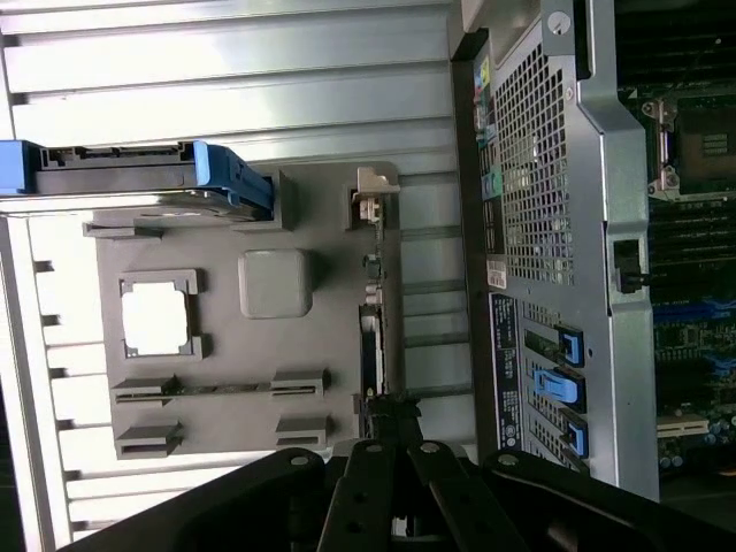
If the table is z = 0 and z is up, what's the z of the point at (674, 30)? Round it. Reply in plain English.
It's 0.00 metres up.
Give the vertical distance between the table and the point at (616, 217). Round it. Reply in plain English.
Its height is 0.16 metres.
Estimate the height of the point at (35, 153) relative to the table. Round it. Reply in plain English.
It's 0.16 metres up.
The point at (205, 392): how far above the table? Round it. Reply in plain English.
Its height is 0.02 metres.
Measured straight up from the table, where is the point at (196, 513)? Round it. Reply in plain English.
It's 0.25 metres up.
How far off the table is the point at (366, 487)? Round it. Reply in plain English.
Its height is 0.24 metres.
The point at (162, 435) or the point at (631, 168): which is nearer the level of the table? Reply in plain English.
It's the point at (162, 435).
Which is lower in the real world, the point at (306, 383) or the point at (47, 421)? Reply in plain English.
The point at (47, 421) is lower.
